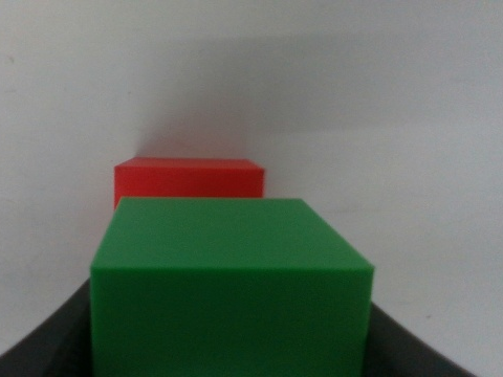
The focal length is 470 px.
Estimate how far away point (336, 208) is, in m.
0.21
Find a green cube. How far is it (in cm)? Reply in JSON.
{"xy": [233, 282], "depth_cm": 10.0}
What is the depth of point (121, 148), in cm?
20.9
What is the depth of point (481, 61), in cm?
20.5
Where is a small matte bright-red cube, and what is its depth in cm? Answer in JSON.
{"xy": [149, 177], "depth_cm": 17.4}
